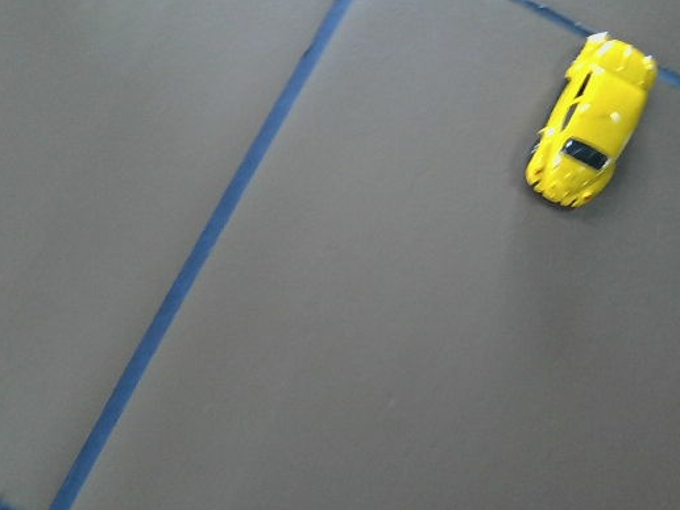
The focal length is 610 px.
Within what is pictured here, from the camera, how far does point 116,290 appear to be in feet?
1.113

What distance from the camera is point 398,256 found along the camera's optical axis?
36.2 centimetres

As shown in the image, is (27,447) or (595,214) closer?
(27,447)

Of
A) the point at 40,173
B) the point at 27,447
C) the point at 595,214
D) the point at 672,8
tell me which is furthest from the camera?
the point at 672,8

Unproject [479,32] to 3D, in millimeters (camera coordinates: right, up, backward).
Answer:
(88, 141, -393)

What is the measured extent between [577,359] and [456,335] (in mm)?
73

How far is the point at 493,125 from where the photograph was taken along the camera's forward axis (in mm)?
383

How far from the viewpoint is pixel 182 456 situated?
32.8 centimetres

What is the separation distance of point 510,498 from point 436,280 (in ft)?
0.419

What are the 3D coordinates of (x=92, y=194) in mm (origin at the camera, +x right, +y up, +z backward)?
(-142, 35, -347)

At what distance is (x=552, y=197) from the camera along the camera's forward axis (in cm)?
37.4

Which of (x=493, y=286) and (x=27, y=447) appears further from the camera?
(x=493, y=286)

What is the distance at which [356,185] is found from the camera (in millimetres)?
367

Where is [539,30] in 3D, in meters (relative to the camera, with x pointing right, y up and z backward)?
(0.127, 0.143, -0.398)

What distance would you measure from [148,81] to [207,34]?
0.153ft

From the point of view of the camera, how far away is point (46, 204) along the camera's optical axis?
343 mm

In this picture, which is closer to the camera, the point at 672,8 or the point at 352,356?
the point at 352,356

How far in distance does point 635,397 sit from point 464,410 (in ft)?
0.334

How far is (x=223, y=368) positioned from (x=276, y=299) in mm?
48

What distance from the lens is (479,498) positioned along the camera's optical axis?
1.126 ft

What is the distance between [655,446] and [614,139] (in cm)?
17.9

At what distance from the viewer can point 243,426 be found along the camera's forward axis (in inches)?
13.16

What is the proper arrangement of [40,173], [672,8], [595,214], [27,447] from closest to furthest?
[27,447]
[40,173]
[595,214]
[672,8]
